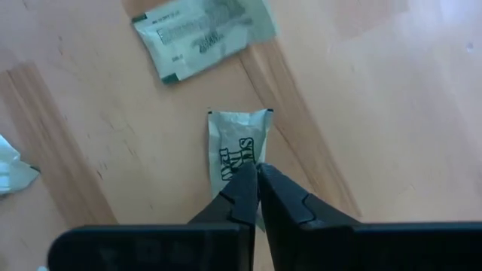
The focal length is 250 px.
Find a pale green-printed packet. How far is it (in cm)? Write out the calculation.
Location: (238, 147)
Opposite edges: (208, 154), (265, 153)
Span in pixels = sqrt((265 - 208)**2 + (154 - 153)**2) = 57 px
Physical span ~ 2.6 cm
Depth = focal length * physical span / span in pixels = 250 * 2.6 / 57 = 11.4 cm
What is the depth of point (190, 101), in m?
0.111
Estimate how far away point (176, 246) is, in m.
0.034
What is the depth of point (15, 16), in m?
0.104
